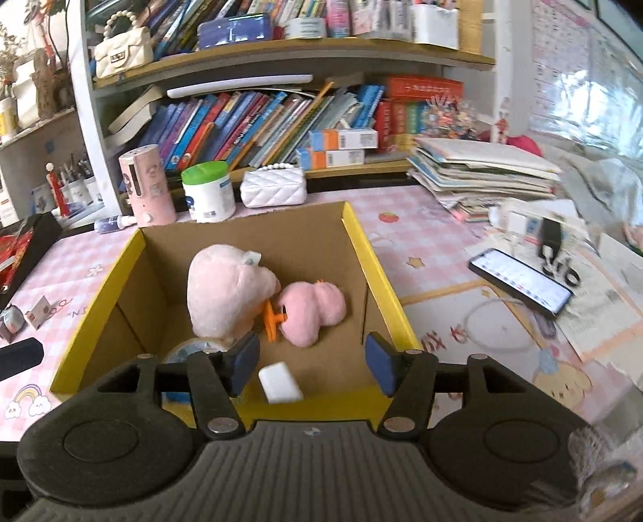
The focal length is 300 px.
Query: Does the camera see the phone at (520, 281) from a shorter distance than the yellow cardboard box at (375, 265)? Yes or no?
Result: No
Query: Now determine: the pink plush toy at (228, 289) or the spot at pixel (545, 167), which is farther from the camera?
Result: The spot at pixel (545, 167)
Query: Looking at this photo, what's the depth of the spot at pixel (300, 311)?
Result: 29.3 centimeters
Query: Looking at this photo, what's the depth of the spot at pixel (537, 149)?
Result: 58.7 centimeters
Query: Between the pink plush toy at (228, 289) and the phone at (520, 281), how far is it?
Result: 36.6 centimeters
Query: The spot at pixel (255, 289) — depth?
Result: 26.7 centimeters
